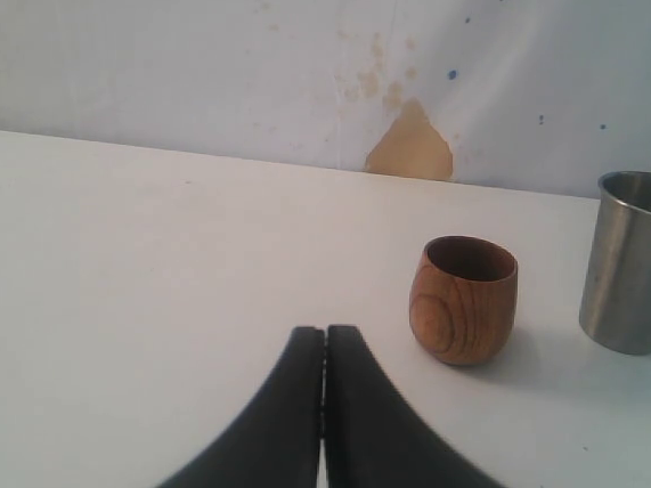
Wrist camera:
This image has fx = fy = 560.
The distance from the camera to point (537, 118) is 56.4 cm.
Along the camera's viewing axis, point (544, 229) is 52.2 cm out.
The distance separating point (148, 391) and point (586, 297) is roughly 27.9 cm.
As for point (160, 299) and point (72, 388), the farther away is point (160, 299).
